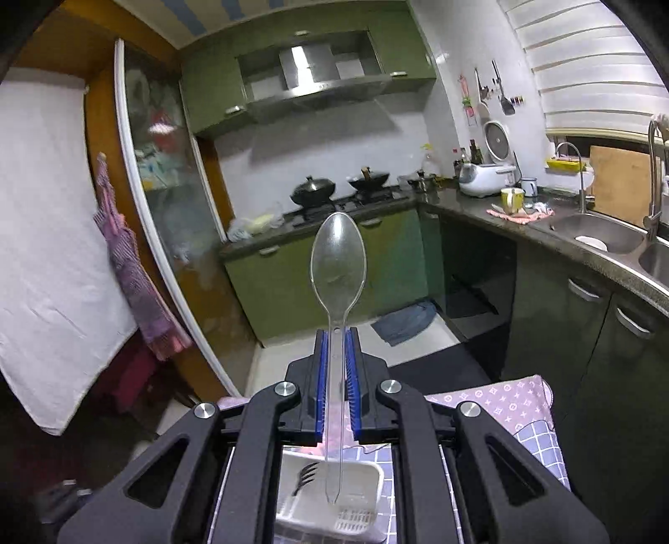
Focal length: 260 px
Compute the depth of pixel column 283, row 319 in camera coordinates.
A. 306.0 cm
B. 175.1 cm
B. 175.1 cm
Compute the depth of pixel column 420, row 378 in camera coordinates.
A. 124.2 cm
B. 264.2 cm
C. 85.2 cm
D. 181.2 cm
A. 124.2 cm
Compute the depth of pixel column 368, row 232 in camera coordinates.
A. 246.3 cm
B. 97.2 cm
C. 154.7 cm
C. 154.7 cm
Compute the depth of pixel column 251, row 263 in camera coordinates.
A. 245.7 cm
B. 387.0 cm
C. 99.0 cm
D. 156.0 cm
D. 156.0 cm
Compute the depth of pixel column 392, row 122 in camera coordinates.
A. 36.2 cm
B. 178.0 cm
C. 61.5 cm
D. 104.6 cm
B. 178.0 cm
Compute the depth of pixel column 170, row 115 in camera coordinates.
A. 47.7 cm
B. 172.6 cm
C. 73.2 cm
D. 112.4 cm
D. 112.4 cm
